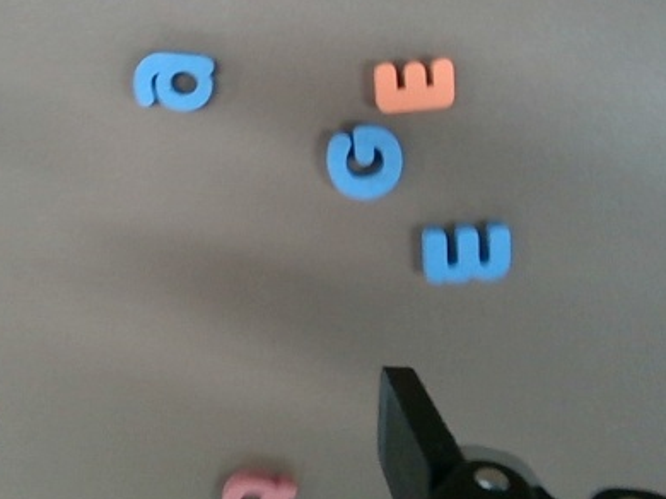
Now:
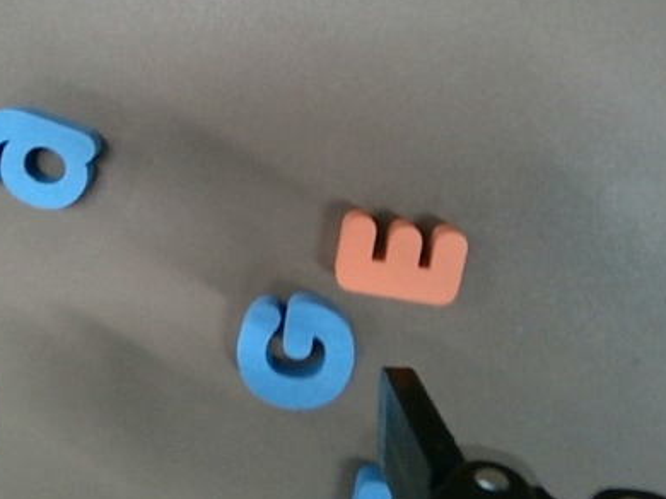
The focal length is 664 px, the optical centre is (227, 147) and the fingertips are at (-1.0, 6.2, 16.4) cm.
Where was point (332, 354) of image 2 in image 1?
[387, 156]
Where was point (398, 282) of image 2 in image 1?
[417, 100]
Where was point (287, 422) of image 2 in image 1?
[368, 209]
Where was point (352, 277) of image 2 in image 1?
[388, 104]
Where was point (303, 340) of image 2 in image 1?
[368, 152]
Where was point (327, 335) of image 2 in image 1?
[382, 145]
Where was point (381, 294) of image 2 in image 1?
[409, 110]
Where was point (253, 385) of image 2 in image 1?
[342, 188]
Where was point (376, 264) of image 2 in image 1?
[401, 92]
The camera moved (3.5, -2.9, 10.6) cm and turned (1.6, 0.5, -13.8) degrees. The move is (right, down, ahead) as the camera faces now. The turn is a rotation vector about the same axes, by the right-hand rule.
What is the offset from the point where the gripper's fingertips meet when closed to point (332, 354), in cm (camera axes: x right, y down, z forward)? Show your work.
Same point in image 1: (387, 156)
Lens distortion: small
With the camera's turn undone = (387, 156) rotated by (-1.6, -0.5, 13.8) degrees = (372, 212)
Shift in y = 212 - 354 = -142 px
Pixels from centre = 212 - 147 = 65 px
Depth = (focal length * move down - pixels from centre * move ahead) / shift = (664 * (-2.9) - 65 * 10.6) / (-142) = (-1925.6 - 689) / (-142) = -2614.6 / (-142) = 18.4 cm
Right of the camera = (x - centre x) * depth / focal length = (332 - 227) * 18.4 / 664 = 2.9 cm
Down from the camera = (y - centre y) * depth / focal length = (354 - 147) * 18.4 / 664 = 5.7 cm
From the fingertips = (right, down, depth) - fingertips = (2.9, 5.7, 18.4) - (-1.0, 6.2, 16.4) = (3.9, -0.5, 2.0) cm
Between the fingers? no
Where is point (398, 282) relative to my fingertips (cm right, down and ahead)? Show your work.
Same point in image 1: (417, 100)
Lens distortion: small
With the camera's turn undone = (417, 100) rotated by (-1.6, -0.5, 13.8) degrees = (414, 164)
Shift in y = 164 - 282 = -118 px
Pixels from centre = 164 - 147 = 17 px
Depth = (focal length * move down - pixels from centre * move ahead) / shift = (664 * (-2.9) - 17 * 10.6) / (-118) = (-1925.6 - 180.2) / (-118) = -2105.8 / (-118) = 17.8 cm
Right of the camera = (x - centre x) * depth / focal length = (398 - 227) * 17.8 / 664 = 4.6 cm
Down from the camera = (y - centre y) * depth / focal length = (282 - 147) * 17.8 / 664 = 3.6 cm
From the fingertips = (right, down, depth) - fingertips = (4.6, 3.6, 17.8) - (-1.0, 6.2, 16.4) = (5.6, -2.6, 1.4) cm
Between the fingers? no
